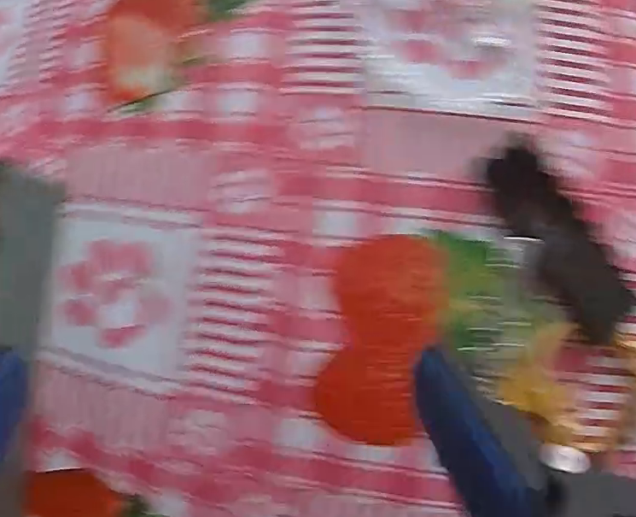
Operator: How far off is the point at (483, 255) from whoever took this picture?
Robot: 0.189 m
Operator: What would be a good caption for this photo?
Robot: A blurry gripper's-eye view of a dark object on a pink checked tablecloth.
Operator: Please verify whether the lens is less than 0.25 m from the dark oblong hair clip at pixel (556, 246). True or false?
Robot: True
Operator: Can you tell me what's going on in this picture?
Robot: A gripper with blue fingertips is held over a surface covered in a pink and white checked cloth printed with flowers and red and green food-like shapes. A dark, oblong object lies on the right side, and the whole view is rather blurry.
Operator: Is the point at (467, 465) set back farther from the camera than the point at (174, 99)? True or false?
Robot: False
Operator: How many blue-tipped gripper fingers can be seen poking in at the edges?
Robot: Two, one on each side.
